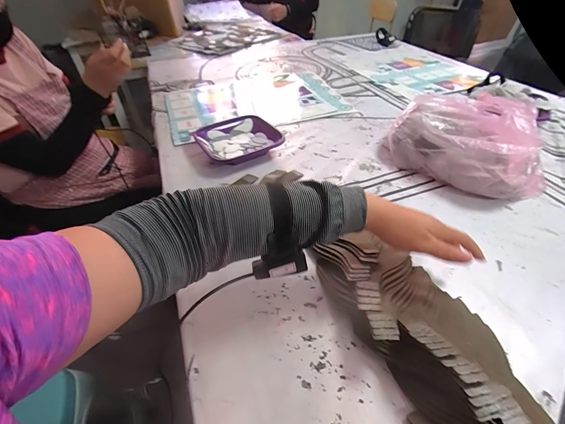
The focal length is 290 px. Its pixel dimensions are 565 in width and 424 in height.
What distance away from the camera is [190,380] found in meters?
0.35

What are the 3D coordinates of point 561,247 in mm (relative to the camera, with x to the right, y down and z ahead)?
(461, 59, 483)

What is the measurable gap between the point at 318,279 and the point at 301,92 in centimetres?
107.8

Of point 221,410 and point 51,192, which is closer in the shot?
point 221,410

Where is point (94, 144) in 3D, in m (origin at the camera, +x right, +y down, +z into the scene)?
(-0.565, -0.201, 0.879)

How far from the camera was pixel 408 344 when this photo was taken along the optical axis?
0.32m

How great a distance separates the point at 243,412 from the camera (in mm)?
323

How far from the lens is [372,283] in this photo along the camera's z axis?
38.8 centimetres

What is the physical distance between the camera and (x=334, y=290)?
1.386ft

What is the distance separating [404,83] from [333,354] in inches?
42.05

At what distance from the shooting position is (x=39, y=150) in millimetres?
735

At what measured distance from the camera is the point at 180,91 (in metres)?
1.09

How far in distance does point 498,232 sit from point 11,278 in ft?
2.09

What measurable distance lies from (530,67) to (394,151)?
1.79 meters

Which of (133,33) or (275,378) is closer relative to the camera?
(275,378)

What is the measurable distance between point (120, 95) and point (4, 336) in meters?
2.66

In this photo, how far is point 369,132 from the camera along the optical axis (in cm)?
79.8

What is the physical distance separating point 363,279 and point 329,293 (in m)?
0.06

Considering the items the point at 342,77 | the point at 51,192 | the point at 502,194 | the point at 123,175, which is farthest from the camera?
the point at 342,77

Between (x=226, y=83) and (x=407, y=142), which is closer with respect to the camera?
(x=407, y=142)

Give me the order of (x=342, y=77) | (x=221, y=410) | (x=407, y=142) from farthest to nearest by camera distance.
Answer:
(x=342, y=77)
(x=407, y=142)
(x=221, y=410)

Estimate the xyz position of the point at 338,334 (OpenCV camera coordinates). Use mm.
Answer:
(73, 159, 380)

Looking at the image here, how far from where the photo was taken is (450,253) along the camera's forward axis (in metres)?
0.35
